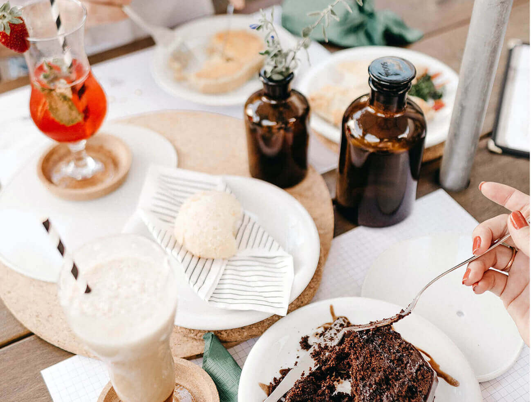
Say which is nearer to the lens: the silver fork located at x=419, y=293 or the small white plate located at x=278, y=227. The silver fork.
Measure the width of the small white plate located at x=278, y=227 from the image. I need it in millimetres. Looks like 181 millimetres.
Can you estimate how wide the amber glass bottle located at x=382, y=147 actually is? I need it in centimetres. It measures about 7.9 centimetres.
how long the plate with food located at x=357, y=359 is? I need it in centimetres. 18.8 centimetres.
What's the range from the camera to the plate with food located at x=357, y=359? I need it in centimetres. Around 65.6 centimetres.
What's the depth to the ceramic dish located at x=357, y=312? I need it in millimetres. Estimated at 694 millimetres.
